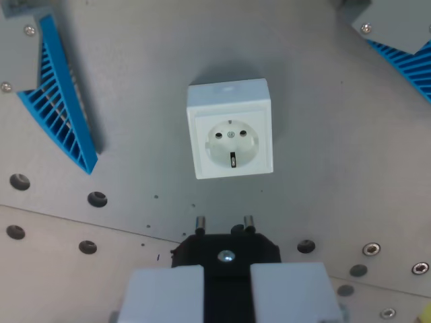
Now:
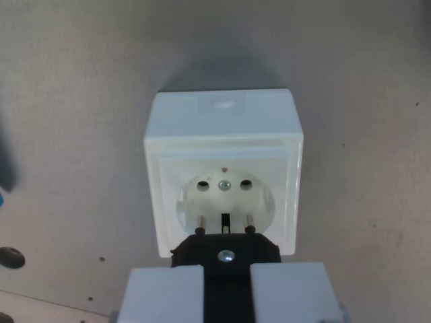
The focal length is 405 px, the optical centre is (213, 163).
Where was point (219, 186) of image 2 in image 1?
[228, 135]
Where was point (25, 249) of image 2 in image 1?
[108, 193]
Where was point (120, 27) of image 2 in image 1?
[167, 49]
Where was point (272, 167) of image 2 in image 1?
[255, 119]
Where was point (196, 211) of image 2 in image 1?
[216, 152]
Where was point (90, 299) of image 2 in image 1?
[148, 226]
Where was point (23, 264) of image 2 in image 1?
[106, 203]
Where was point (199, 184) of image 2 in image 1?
[216, 135]
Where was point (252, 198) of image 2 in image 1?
[247, 141]
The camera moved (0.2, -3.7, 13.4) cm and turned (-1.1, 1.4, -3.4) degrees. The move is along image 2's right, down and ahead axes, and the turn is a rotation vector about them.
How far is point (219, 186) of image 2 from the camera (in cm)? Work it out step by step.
In image 1: (228, 135)
Lens distortion: small
Without the rotation = (228, 135) rotated by (1.1, -1.4, 3.4) degrees = (220, 128)
Parallax in y = 128 - 186 = -58 px
Pixels from centre = 128 - 163 = -35 px
Depth = (focal length * move down - pixels from centre * move ahead) / parallax = (405 * (-3.7) - (-35) * 13.4) / (-58) = (-1498.5 - (-469)) / (-58) = -1029.5 / (-58) = 17.8 cm
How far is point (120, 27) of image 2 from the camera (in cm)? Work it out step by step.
In image 1: (167, 49)
Lens distortion: small
Without the rotation = (167, 49) rotated by (1.1, -1.4, 3.4) degrees = (164, 37)
Parallax in x = 164 - 120 = 44 px
Pixels from centre = 164 - 213 = -49 px
Depth = (focal length * move right - pixels from centre * move ahead) / parallax = (405 * 0.2 - (-49) * 13.4) / 44 = (81 - (-656.6)) / 44 = 737.6 / 44 = 16.8 cm
